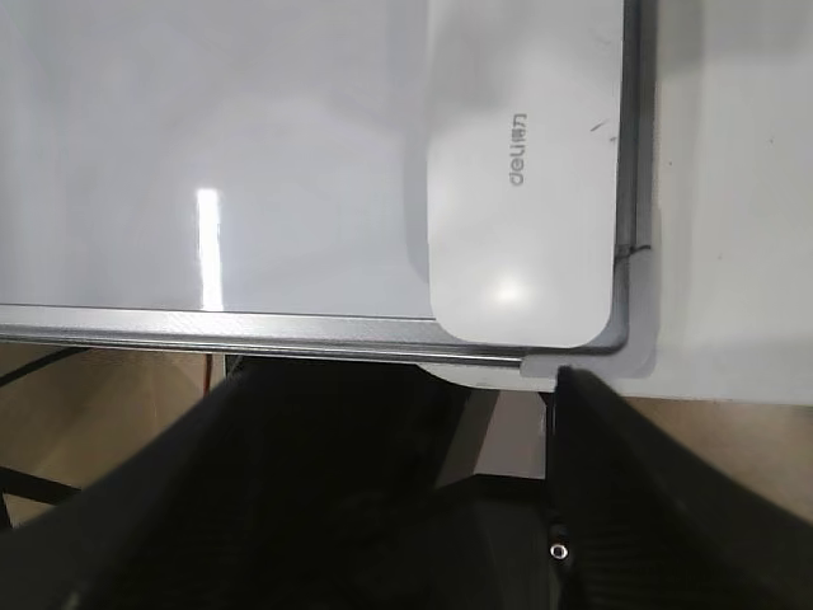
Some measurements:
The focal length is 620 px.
the board at [192, 153] lateral side - left
gap fingertips the eraser at [524, 179] - 106 mm
the board at [192, 153] distance along gripper axis - 169 mm
